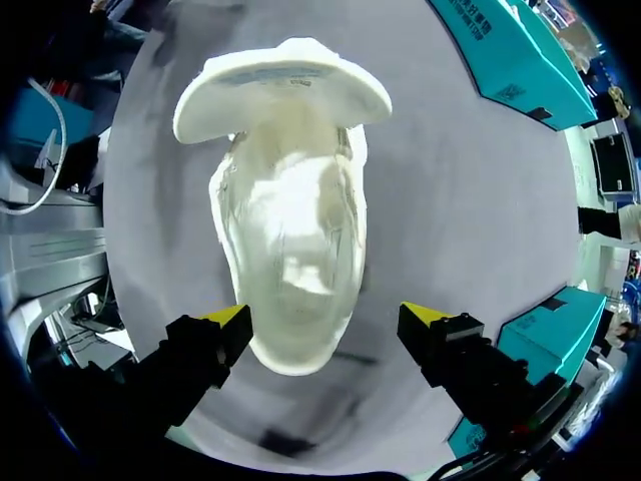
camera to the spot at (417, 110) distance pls 20.5 cm.
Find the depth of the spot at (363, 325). The camera is 21.6 cm from the spot at (363, 325).
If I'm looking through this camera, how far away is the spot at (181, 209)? The depth is 20.5 cm.
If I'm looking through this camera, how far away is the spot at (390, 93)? 20.3 cm, roughly.
